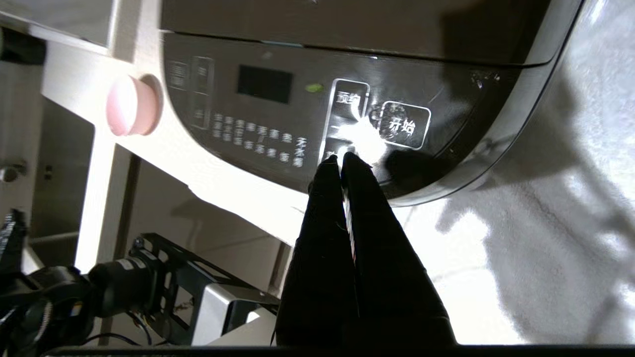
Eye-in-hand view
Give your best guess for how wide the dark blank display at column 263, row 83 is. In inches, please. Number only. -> 0.6
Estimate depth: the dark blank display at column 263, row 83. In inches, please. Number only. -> 6.9
